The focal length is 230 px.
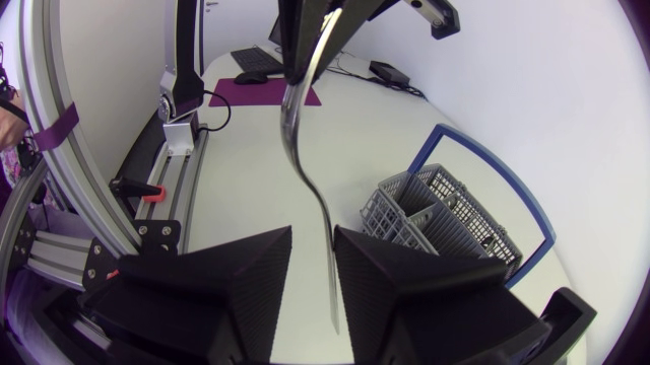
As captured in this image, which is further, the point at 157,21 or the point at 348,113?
the point at 157,21

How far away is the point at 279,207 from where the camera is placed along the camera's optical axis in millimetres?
389

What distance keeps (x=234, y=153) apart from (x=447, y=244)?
1.437ft

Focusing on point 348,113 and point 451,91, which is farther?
point 451,91

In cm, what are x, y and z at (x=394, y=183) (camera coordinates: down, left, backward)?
(1.7, -11.0, -31.0)

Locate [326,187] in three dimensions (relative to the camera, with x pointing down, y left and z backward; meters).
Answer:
(0.031, -0.021, -0.442)

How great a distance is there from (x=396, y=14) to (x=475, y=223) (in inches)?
50.77

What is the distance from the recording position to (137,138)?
150.0cm

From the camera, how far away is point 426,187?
0.989 ft

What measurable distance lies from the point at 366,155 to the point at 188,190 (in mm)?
392

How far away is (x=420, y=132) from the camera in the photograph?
0.69m

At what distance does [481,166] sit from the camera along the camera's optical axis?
61.0cm

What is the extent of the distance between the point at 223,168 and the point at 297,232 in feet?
0.67

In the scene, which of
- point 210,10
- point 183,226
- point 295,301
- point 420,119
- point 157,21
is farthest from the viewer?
point 210,10

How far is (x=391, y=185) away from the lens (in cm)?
30.9

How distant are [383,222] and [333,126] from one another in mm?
372

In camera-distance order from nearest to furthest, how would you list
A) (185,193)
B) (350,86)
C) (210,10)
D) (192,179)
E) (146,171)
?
(185,193)
(192,179)
(350,86)
(146,171)
(210,10)

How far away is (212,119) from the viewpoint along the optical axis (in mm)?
569

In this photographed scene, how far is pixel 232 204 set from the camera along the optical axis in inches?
14.83

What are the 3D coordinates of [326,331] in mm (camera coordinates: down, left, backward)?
(204, -14, -242)

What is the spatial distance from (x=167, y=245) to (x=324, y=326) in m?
0.23

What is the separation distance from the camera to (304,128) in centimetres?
59.6

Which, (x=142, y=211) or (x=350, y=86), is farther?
(x=350, y=86)
